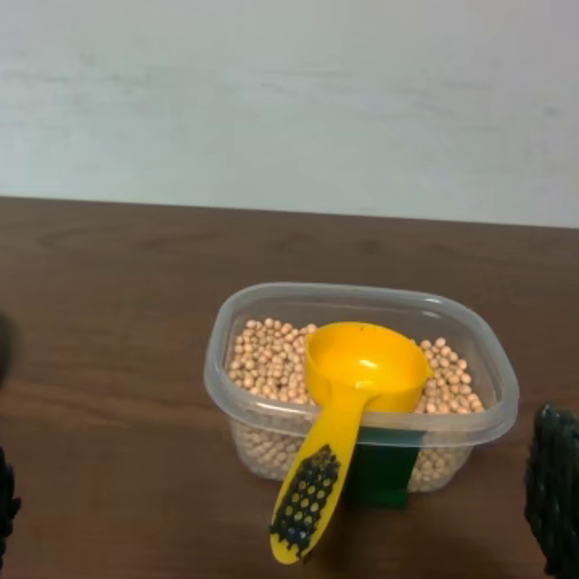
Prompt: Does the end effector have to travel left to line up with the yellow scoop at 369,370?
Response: No.

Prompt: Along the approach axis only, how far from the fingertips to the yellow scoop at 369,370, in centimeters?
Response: 16.8

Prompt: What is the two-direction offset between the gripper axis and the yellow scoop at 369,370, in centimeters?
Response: 6.1 to the right and 8.8 down

